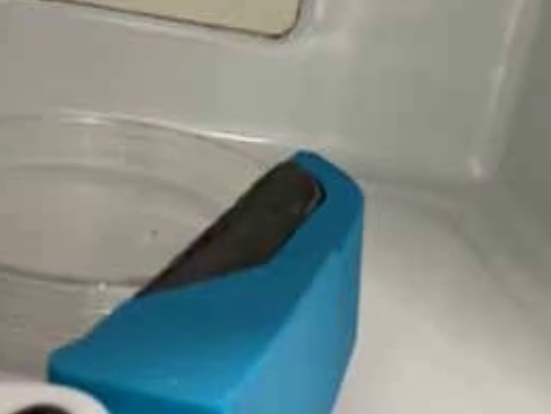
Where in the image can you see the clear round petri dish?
(68, 220)

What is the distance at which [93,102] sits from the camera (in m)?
0.298

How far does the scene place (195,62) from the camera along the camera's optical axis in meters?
0.295

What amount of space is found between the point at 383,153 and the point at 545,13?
69mm

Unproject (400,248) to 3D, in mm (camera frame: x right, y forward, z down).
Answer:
(35, 266, 11)

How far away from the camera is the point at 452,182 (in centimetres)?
31.5

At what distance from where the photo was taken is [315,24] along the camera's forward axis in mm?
292

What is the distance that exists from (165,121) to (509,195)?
0.114m

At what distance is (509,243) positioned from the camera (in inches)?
11.09

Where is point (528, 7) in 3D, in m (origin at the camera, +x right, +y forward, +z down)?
(0.081, 0.296, -0.063)

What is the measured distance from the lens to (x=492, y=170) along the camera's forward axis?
0.317 metres

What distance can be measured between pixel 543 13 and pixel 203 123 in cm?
11.4

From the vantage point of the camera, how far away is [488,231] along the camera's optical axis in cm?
28.7

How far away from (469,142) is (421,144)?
0.055ft

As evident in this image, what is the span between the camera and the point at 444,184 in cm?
31.5
